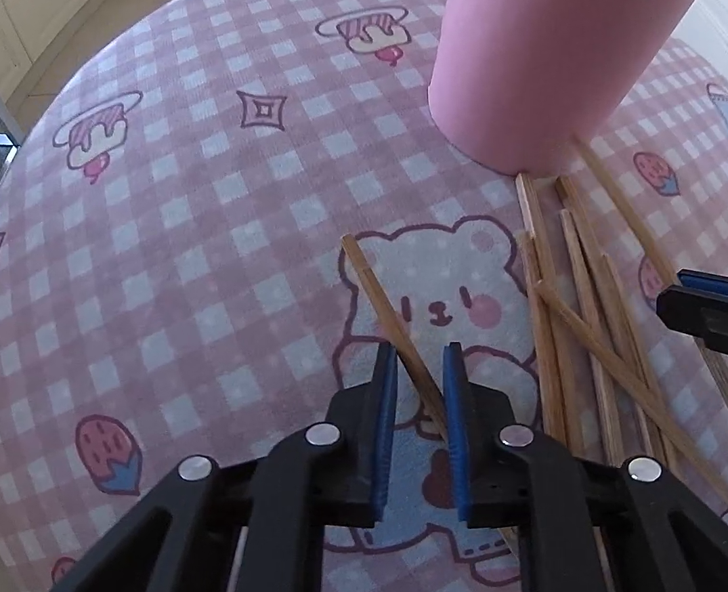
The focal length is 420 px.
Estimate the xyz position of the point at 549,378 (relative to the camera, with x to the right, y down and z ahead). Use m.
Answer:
(0.062, 0.030, 0.132)

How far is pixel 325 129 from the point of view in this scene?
0.546ft

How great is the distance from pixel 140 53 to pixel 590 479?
26.6 cm

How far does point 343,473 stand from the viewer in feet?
0.25

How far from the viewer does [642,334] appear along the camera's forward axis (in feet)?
0.47

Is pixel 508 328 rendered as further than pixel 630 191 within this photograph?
No

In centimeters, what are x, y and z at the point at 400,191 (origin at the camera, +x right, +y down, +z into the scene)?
(1.4, -4.0, 15.8)

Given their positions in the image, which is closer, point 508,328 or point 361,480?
point 361,480

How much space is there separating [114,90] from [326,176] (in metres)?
0.13

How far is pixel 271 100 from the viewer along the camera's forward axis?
0.17 metres

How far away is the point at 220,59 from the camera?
0.18 m

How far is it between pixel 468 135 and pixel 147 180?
0.14 metres

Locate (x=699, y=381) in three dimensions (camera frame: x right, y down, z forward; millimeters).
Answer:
(143, 42, 136)

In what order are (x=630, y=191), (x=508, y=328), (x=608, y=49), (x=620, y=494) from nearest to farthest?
(x=620, y=494), (x=608, y=49), (x=508, y=328), (x=630, y=191)

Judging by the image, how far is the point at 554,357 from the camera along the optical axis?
137mm

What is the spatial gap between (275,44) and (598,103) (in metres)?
0.16

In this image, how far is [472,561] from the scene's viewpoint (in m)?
0.12

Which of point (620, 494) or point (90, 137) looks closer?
point (620, 494)

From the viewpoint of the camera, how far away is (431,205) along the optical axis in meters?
0.16

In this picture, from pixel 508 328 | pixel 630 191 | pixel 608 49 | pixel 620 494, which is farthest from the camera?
pixel 630 191

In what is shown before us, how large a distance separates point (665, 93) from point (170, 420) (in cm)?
31.9

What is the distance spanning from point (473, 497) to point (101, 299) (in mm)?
142

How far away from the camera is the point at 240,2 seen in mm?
198
